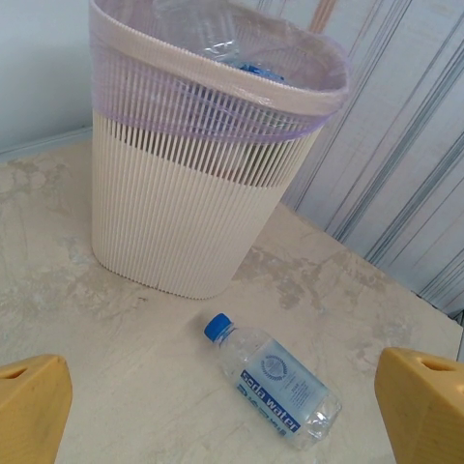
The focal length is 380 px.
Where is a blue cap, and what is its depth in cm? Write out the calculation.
Position in the image: (217, 326)
Endpoints: (207, 337), (226, 316)
Span in the image = sqrt((226 - 207)^2 + (337 - 316)^2) = 28 px
Actual span: about 3.2 cm
Depth = focal length * actual span / span in the image = 380 * 3.2 / 28 = 43.4 cm
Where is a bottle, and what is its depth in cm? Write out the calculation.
Position in the image: (290, 396)
Endpoints: (212, 319), (327, 434)
Span in the image = sqrt((327 - 212)^2 + (434 - 319)^2) = 163 px
Actual span: about 16.3 cm
Depth = focal length * actual span / span in the image = 380 * 16.3 / 163 = 38.0 cm
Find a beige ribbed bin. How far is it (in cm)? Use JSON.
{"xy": [185, 198], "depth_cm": 37.6}
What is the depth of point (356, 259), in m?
0.665
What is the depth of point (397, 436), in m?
0.084
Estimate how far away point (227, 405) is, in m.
0.403
